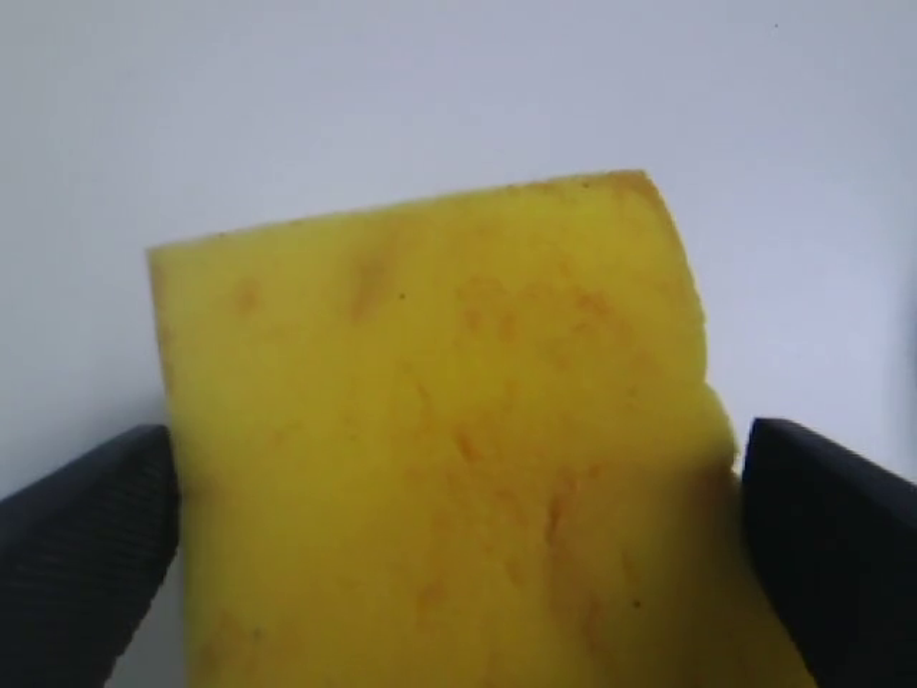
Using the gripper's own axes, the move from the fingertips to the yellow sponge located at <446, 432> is 0.003 meters to the left, 0.010 meters up and 0.005 meters forward.
